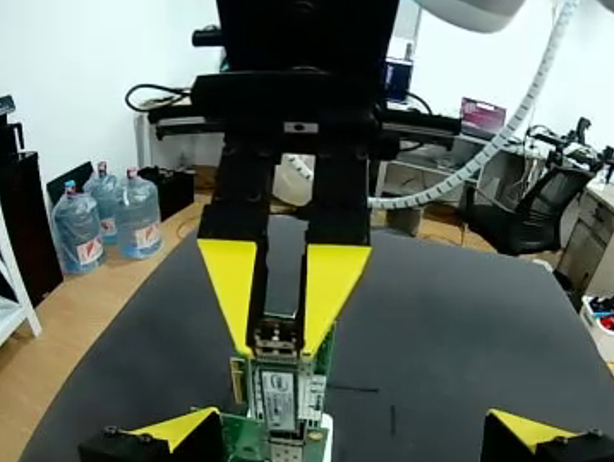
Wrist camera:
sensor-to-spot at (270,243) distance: 0.61 meters.
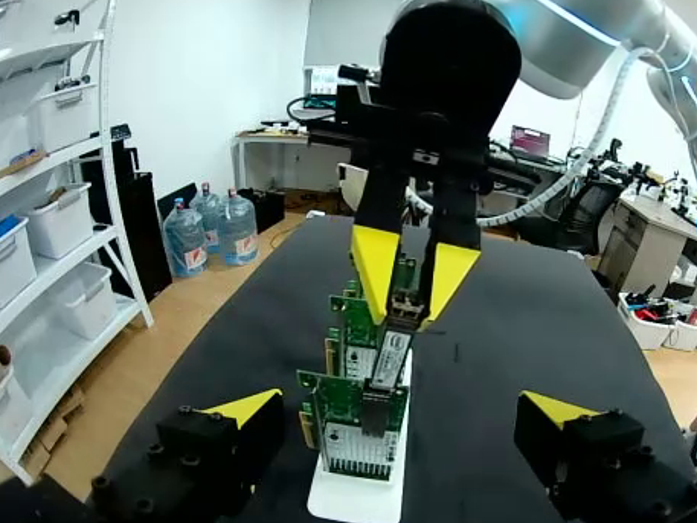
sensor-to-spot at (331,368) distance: 0.27 meters.
